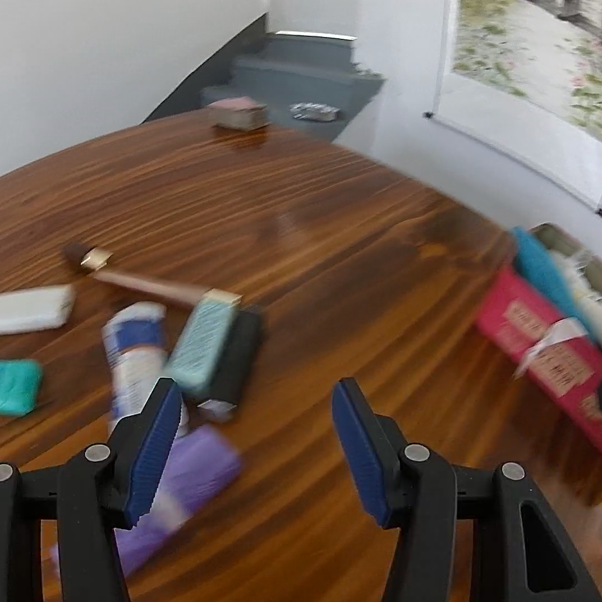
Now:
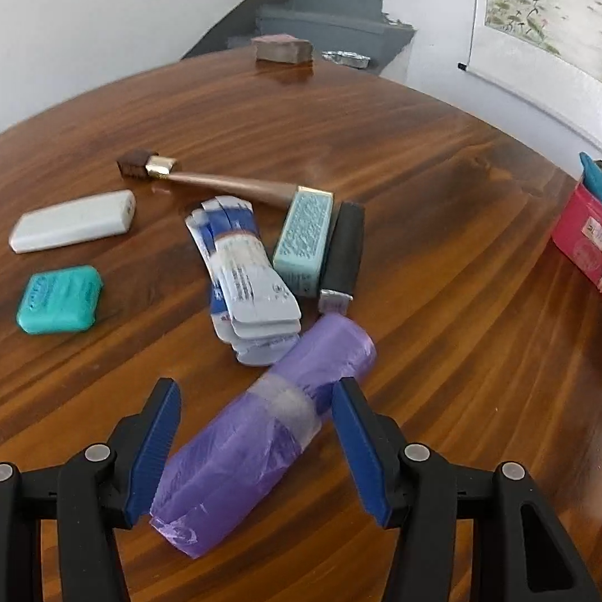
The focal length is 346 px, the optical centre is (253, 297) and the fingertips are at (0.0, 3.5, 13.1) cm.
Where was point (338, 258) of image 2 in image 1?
[229, 367]
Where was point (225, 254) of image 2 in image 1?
[127, 368]
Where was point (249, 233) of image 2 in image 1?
[151, 345]
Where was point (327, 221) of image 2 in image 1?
[224, 331]
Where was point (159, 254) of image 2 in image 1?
[88, 350]
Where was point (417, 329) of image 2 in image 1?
[297, 433]
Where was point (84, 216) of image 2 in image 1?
[29, 308]
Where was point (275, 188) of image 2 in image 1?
[189, 291]
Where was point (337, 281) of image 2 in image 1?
[224, 390]
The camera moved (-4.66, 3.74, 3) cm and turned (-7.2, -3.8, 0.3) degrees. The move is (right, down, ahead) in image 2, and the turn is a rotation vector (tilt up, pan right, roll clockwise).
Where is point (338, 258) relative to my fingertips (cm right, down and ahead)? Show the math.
Same point in image 1: (229, 367)
Lens distortion: small
Without the rotation = (229, 367) rotated by (7.2, 3.8, -0.3) degrees = (252, 323)
Disparity in x = 252 − 338 = -86 px
Pixels from centre = 252 − 253 = -1 px
Depth = (focal length × move right − pixels from centre × move ahead) / disparity = (346 × (-4.66) − (-1) × 3) / (-86) = (-1612.36 − (-3)) / (-86) = -1609.36 / (-86) = 18.7 cm
Right of the camera ≈ 4.8 cm
Down from the camera ≈ -2.2 cm
From the fingertips = (right, down, depth) − fingertips = (4.8, -2.2, 18.7) − (0.0, 3.5, 13.1) = (4.8, -5.7, 5.6) cm
Between the fingers? no
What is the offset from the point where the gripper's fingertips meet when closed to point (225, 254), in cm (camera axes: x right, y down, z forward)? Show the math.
Same point in image 1: (127, 368)
Lens distortion: too large to triangulate
Estimated depth ≈ 16.6 cm
Right of the camera = (x − centre x) × depth / focal length = (225 − 253) × 16.6 / 346 = -1.3 cm
Down from the camera = (y − centre y) × depth / focal length = (254 − 297) × 16.6 / 346 = -2.1 cm
From the fingertips = (right, down, depth) − fingertips = (-1.3, -2.1, 16.6) − (0.0, 3.5, 13.1) = (-1.3, -5.6, 3.5) cm
Between the fingers? no
